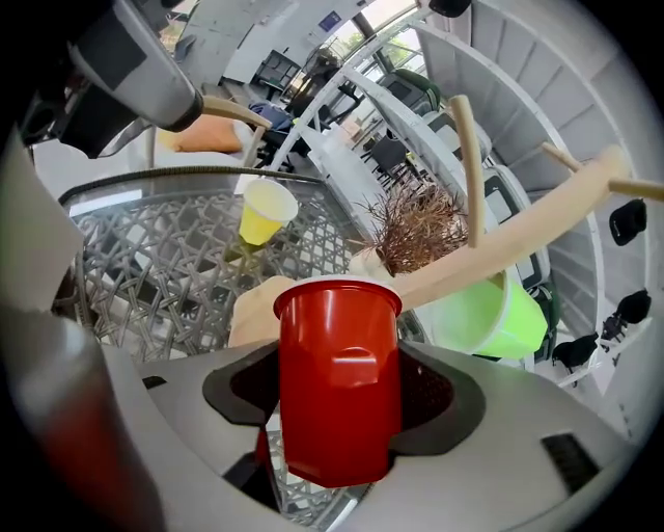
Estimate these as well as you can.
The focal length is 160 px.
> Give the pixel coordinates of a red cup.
(336, 374)
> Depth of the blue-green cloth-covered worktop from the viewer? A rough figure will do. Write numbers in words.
blue-green cloth-covered worktop not visible
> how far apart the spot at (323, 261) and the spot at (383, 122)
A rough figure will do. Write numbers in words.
one hundred twenty-four centimetres
